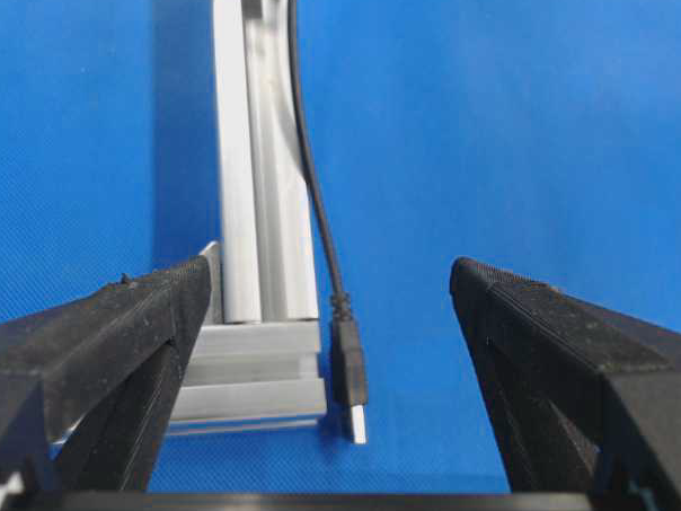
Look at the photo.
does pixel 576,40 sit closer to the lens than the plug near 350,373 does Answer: no
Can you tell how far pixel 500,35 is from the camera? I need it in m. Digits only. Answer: 0.327
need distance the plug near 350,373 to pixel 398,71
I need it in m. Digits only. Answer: 0.139
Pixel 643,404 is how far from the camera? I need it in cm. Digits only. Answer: 8.0
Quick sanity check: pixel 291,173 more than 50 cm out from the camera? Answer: no
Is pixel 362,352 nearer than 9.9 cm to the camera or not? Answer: no
